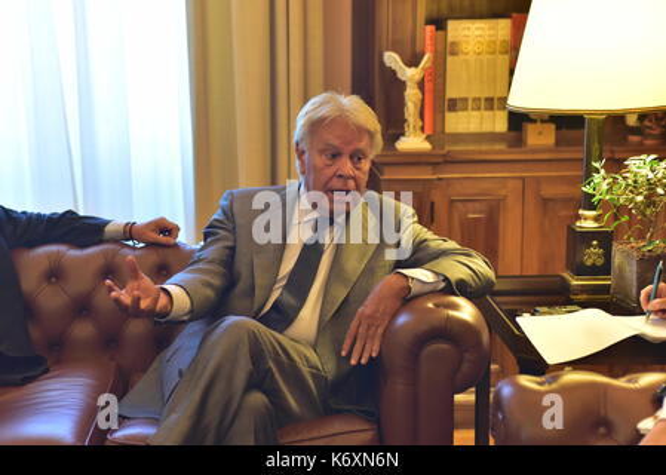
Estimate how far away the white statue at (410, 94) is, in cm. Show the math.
Endpoints: (399, 55), (398, 151)
True size ≈ 31.4 cm
Apparent size = √((399 - 398)² + (151 - 55)²) = 96 px
Focal length ≈ 910 px
Depth = focal length × true size / apparent size = 910 × 31.4 / 96 = 297.6 cm
